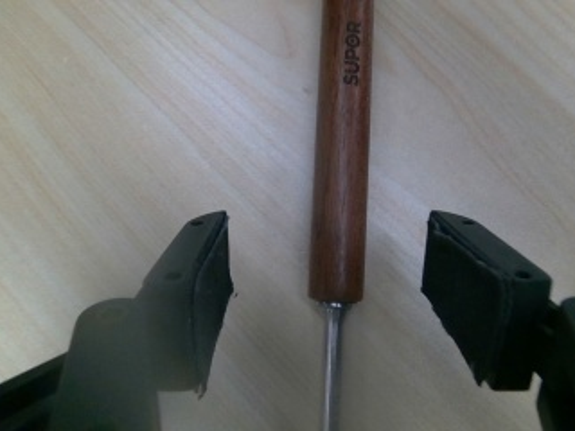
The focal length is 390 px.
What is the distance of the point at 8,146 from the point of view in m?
0.144

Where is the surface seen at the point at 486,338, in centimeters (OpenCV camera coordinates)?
(3.8, 2.3, 7.3)

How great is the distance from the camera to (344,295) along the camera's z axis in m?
0.115

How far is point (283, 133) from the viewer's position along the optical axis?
0.454 feet

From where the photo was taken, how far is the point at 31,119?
14.5 cm

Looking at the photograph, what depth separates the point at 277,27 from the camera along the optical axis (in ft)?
0.471

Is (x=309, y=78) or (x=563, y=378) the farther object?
(x=309, y=78)

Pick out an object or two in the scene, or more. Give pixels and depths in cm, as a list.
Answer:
- thin metal shank (329,369): 12.5 cm
- wooden handle (342,153): 12.0 cm

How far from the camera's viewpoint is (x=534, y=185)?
0.130 metres

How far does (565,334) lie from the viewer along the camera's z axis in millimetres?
62

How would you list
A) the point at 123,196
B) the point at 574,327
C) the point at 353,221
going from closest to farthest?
the point at 574,327 → the point at 353,221 → the point at 123,196

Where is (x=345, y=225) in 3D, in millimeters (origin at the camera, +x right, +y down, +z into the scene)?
(18, 3, 117)

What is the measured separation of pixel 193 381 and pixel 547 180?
0.419ft

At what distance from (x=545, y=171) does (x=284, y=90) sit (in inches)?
3.70

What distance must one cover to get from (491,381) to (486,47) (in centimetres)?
11.6

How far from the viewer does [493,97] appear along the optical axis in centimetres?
13.5

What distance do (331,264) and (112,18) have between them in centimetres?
12.4

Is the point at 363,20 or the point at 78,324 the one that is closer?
the point at 78,324
